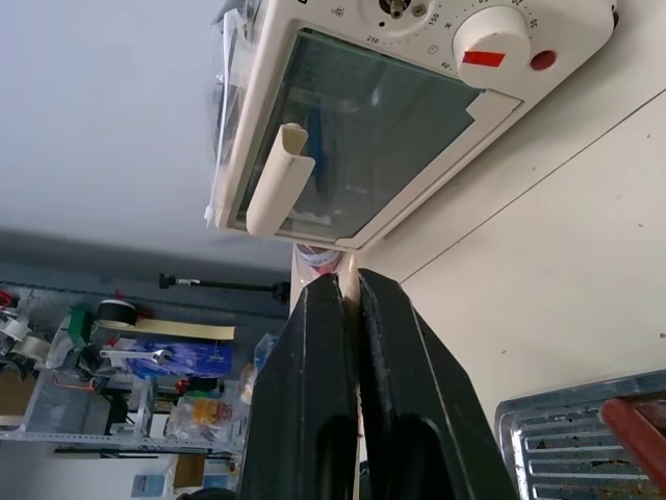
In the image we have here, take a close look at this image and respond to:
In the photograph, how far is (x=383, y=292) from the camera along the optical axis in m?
0.082

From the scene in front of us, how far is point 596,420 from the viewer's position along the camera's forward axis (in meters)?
0.214

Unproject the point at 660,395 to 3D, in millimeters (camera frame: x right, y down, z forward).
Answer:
(154, 67, 187)

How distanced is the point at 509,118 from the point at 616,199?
91 mm

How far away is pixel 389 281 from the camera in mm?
87

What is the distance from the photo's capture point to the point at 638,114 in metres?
0.223

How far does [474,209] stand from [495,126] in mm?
87

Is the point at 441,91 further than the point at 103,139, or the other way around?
the point at 103,139

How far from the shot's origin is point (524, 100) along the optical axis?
0.266 meters

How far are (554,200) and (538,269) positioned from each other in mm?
47

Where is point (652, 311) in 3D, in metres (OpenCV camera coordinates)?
(0.160, 0.030, 0.198)

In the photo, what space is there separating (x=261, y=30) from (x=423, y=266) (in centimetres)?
28.0

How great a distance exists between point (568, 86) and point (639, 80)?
0.163 ft

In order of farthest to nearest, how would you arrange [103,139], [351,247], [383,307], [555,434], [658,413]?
[103,139] → [351,247] → [555,434] → [658,413] → [383,307]

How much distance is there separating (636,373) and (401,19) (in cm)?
21.7

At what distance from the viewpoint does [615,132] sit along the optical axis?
235 millimetres

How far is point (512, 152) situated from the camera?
32.0 centimetres

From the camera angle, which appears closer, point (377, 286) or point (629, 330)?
point (377, 286)

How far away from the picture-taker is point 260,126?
0.958 feet

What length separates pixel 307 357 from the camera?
0.215ft

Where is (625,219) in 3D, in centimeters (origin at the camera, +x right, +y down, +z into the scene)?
(16.4, -1.7, 22.2)

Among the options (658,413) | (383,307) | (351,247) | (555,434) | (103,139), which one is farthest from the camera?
(103,139)

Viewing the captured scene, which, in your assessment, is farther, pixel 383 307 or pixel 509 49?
pixel 509 49
